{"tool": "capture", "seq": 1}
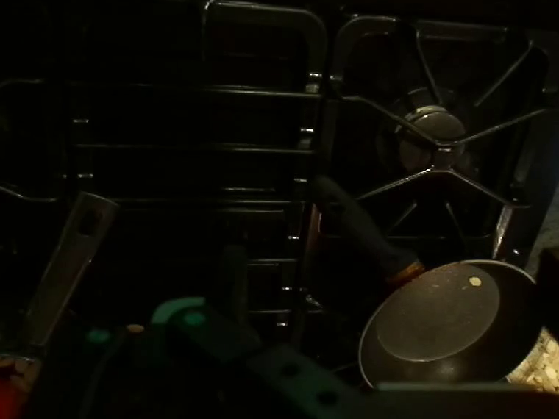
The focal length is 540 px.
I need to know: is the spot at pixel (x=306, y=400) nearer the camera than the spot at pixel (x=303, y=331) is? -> Yes
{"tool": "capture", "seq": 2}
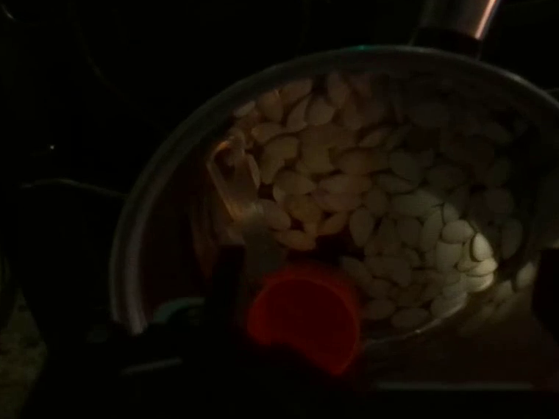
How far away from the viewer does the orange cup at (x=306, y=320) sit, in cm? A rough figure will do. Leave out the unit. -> 25
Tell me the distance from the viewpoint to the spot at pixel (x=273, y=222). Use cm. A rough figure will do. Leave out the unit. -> 27
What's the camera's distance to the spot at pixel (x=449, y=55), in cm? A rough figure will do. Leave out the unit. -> 15
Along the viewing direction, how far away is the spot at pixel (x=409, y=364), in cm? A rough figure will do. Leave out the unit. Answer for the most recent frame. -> 29
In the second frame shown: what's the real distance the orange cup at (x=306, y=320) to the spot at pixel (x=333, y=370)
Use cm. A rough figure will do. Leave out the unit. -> 3
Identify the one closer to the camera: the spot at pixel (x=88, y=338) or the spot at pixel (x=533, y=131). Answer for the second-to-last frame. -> spot at pixel (x=88, y=338)
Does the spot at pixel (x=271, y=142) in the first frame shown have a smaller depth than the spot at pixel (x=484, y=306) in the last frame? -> No
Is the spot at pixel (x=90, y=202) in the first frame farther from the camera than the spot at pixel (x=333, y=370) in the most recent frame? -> Yes
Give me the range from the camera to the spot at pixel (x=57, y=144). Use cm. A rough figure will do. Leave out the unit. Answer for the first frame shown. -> 45
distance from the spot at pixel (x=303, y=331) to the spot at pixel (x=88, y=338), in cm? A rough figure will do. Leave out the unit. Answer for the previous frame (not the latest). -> 50
